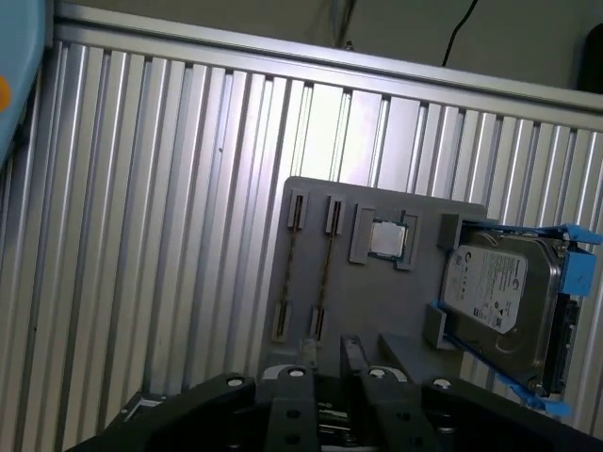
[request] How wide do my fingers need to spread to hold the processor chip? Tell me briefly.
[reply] Maybe 32 mm.
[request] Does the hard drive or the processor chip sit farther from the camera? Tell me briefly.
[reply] The processor chip is the more distant one.
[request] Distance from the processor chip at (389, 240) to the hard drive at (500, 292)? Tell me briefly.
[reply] 112 mm
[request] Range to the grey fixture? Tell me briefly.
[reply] 373 mm.
